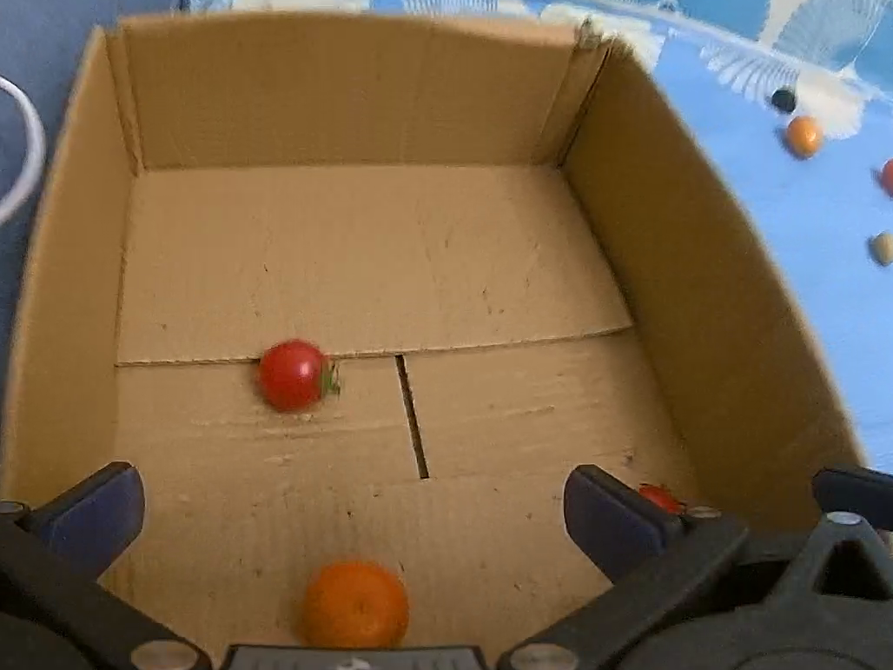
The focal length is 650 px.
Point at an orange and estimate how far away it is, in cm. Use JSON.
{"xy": [356, 605], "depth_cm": 20.7}
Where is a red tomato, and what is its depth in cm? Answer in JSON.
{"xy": [294, 375], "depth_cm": 27.3}
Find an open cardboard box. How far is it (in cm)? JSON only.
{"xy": [72, 221], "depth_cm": 23.0}
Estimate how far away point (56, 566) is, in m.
0.08
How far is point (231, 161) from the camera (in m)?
0.36
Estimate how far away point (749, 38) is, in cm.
59.1
